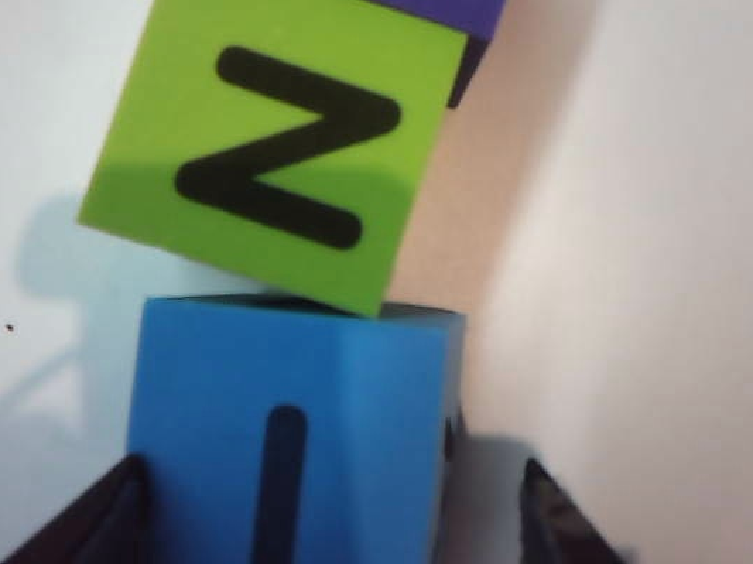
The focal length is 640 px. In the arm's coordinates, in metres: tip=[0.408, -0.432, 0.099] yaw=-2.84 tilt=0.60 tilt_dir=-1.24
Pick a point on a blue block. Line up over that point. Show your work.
Blue block: pixel (291, 430)
Going straight down, the gripper lands at: (333, 477)
Offset right in the image: about -0.006 m
Offset up in the image: about 0.007 m
Image right, in the arm's axes = (cos(yaw), sin(yaw)) = (cos(-2.84), sin(-2.84)) = (-0.955, -0.297)
Image up, in the arm's axes = (-sin(yaw), cos(yaw)) = (0.297, -0.955)
Move = offset right * image right + offset up * image up = -0.006 * (-0.955, -0.297) + 0.007 * (0.297, -0.955) = (0.008, -0.005) m
Goal = tip + move = (0.408, -0.432) + (0.008, -0.005) = (0.416, -0.437) m
Length of the move = sqrt(0.008^2 + (-0.005)^2) = 0.009 m
Lined up already (within 0.02 m)? 0.009 < 0.02, so yes
